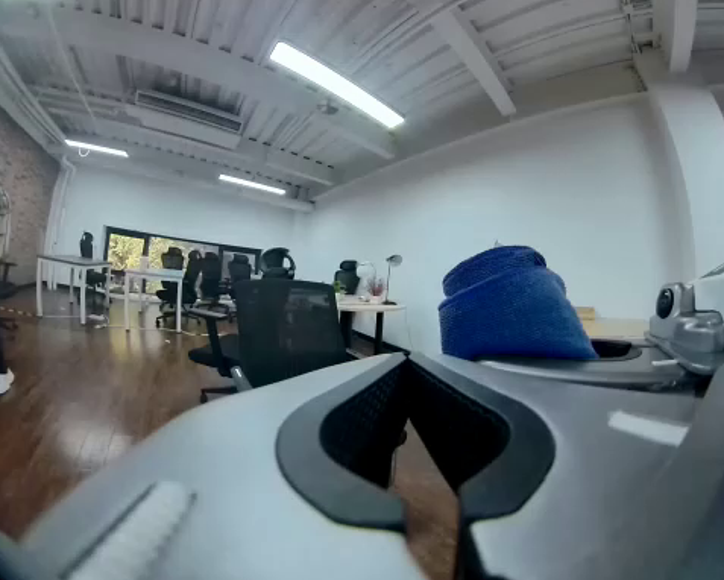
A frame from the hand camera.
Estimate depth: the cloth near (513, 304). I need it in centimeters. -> 10.2 centimeters
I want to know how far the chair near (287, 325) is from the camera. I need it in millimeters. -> 1018 millimeters
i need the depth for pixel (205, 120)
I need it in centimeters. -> 208.7 centimeters
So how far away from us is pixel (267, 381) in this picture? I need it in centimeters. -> 90.6 centimeters
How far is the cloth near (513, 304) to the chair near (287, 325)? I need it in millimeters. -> 1012 millimeters
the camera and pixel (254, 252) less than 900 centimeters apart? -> Yes
